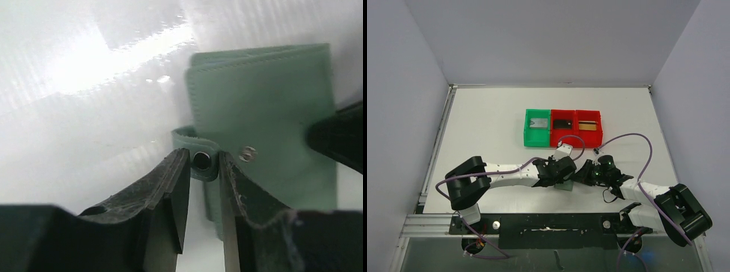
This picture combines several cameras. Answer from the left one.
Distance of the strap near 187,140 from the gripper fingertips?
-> 1.1 cm
